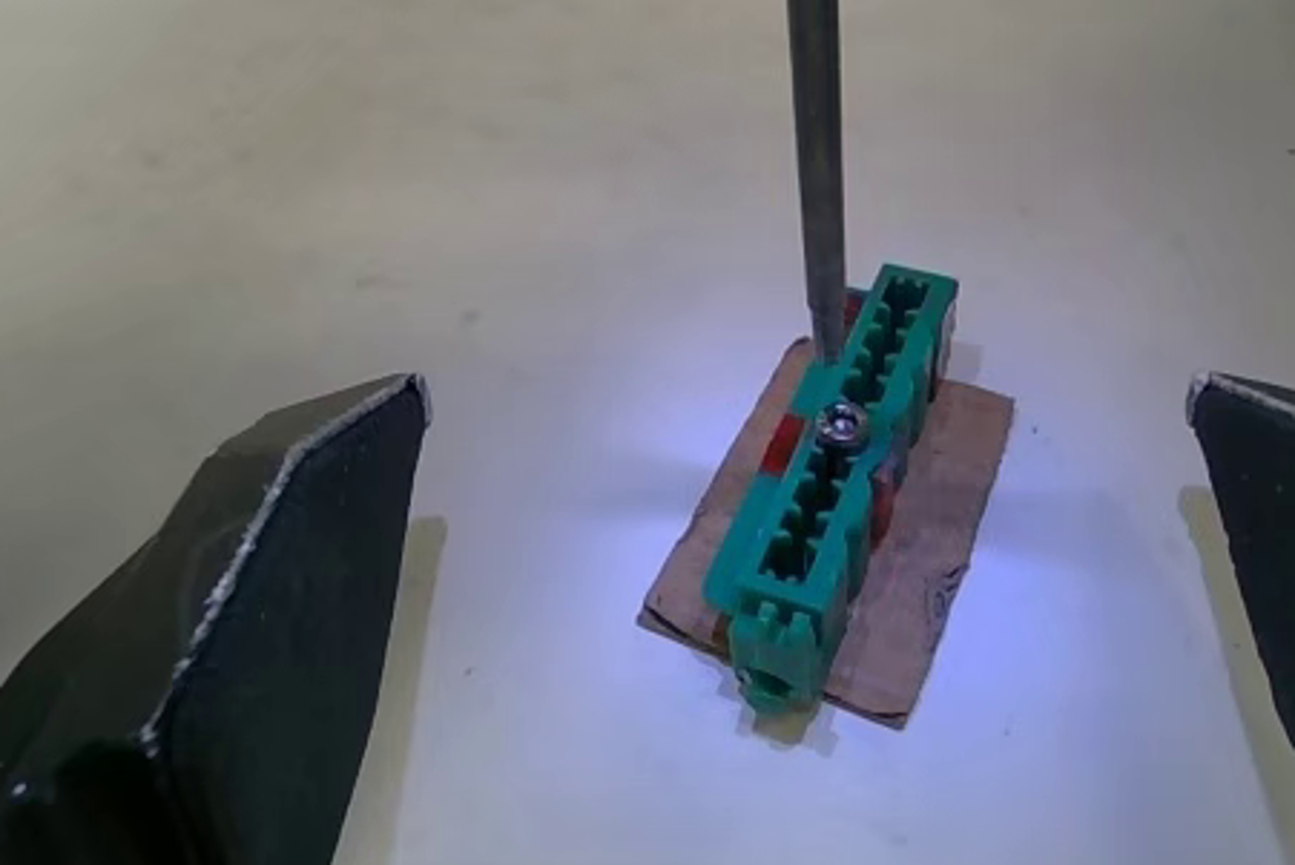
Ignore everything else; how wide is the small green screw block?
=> 0.5 in
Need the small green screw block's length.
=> 1.7 in
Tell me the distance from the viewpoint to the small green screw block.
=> 3.9 in
